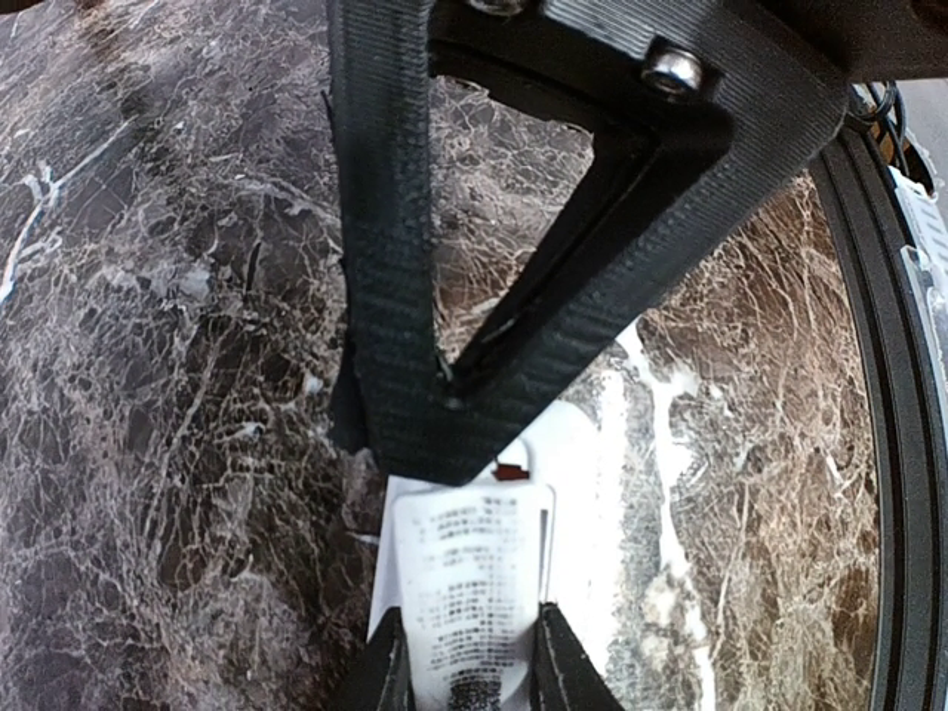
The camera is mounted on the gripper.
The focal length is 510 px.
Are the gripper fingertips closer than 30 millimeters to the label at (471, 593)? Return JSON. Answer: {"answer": true}
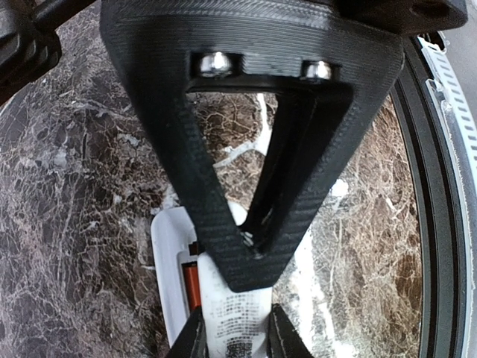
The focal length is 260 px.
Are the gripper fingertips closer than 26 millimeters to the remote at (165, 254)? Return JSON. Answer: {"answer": false}
